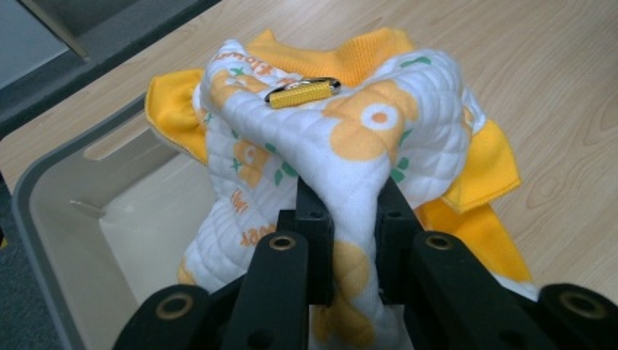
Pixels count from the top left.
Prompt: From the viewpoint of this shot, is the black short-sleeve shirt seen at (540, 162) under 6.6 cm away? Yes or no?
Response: No black short-sleeve shirt in this image.

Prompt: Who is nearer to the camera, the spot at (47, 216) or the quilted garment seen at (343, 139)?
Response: The quilted garment seen at (343, 139).

